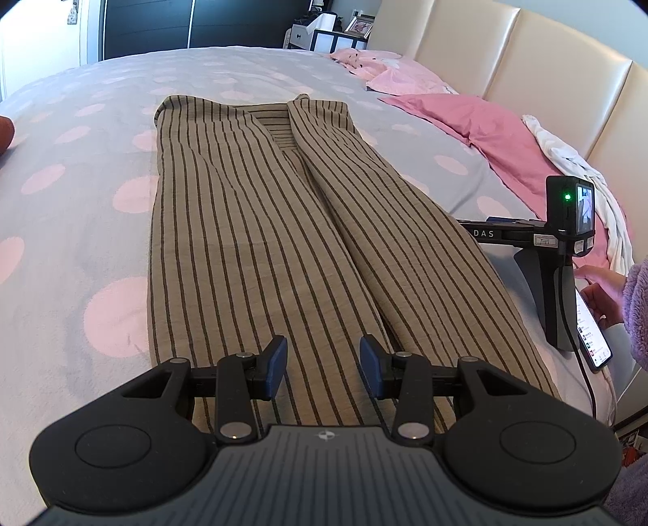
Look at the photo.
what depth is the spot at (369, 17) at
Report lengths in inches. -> Roughly 54.8 inches
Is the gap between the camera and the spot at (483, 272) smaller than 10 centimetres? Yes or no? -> No
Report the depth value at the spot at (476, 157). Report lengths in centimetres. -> Roughly 57.2 centimetres
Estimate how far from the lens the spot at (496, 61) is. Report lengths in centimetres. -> Roughly 76.9 centimetres
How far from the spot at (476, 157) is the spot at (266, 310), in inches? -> Roughly 23.5 inches
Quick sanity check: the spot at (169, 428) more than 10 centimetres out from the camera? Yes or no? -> No
